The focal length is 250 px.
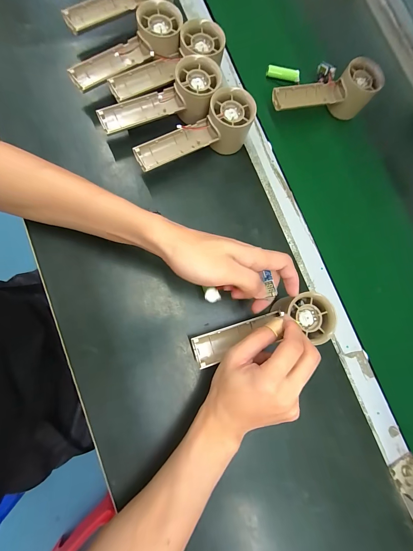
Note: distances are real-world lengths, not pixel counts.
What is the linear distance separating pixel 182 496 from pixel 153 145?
0.373 m

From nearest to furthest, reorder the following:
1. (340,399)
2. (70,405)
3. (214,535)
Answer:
(214,535) → (340,399) → (70,405)

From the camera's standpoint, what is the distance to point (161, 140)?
0.316m

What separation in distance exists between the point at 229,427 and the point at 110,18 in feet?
1.717

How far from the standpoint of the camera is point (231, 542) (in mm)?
276

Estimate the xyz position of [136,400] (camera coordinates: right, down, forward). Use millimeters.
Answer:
(-80, 142, 287)

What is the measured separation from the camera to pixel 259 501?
0.953ft

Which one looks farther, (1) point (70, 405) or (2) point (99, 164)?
(1) point (70, 405)

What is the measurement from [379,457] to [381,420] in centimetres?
4.1

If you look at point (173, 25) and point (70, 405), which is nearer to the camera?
point (173, 25)

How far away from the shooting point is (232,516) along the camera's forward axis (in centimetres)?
28.5

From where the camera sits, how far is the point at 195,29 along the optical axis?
1.073ft

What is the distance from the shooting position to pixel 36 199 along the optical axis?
24.3 centimetres

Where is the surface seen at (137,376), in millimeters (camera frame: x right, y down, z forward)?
(-80, 117, 295)

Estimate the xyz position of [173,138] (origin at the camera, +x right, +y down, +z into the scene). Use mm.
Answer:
(-42, -174, 320)

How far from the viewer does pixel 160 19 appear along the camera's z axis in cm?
32.7

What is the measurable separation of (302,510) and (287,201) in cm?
38.1

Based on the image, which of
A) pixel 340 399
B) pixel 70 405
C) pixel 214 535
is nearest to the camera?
pixel 214 535

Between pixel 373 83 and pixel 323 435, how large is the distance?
493mm

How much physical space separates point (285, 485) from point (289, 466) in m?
0.019

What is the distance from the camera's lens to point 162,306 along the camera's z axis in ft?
1.009

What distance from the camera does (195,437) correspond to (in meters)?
0.244

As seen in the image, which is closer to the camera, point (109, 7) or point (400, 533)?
point (400, 533)
